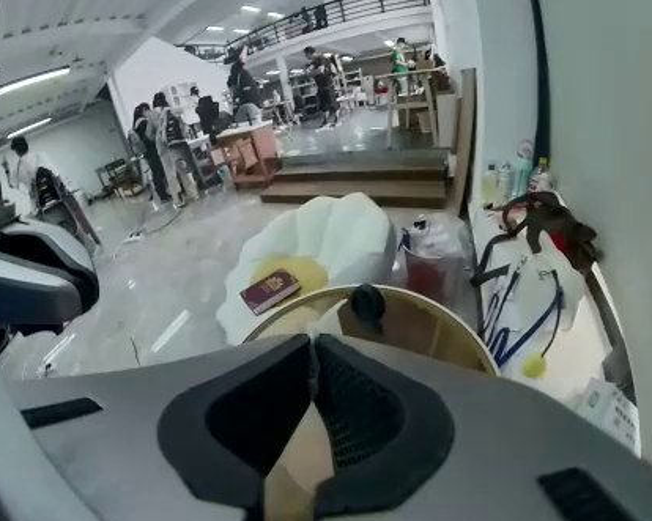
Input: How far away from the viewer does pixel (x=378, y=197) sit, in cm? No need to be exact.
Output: 189 centimetres.
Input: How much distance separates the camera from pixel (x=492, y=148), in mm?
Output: 880 millimetres.
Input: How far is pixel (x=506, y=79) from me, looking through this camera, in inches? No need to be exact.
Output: 27 inches.
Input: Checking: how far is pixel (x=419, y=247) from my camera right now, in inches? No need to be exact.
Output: 42 inches.
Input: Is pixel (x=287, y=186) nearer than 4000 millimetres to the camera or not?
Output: Yes.
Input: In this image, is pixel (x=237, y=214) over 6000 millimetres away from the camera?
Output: No.
